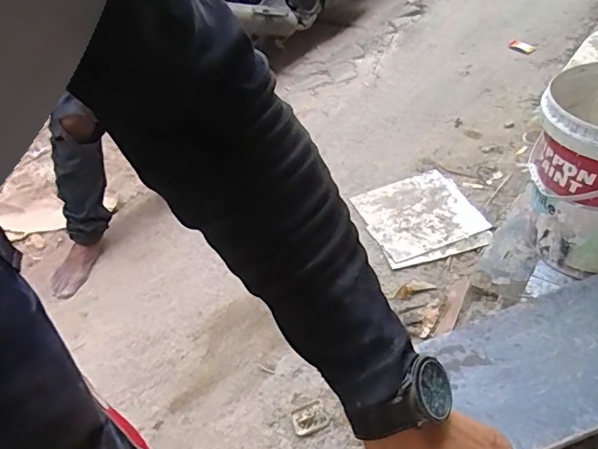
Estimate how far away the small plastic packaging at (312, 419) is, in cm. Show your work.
Edge pixels: (292, 426), (327, 412)
Actual size: about 7.5 cm
Apparent size = sqrt((327 - 292)^2 + (426 - 412)^2) = 38 px
Focal length: about 500 px
Depth = focal length * actual size / apparent size = 500 * 7.5 / 38 = 98.7 cm
